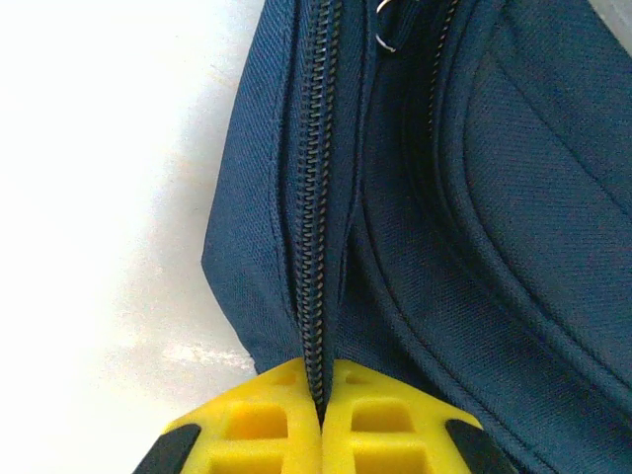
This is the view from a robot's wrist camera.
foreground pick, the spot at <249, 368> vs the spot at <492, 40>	spot at <492, 40>
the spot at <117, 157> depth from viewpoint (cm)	12.4
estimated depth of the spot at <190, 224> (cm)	13.4
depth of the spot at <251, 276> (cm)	9.9
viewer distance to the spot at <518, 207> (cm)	12.8
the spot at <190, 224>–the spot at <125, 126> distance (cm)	3.7
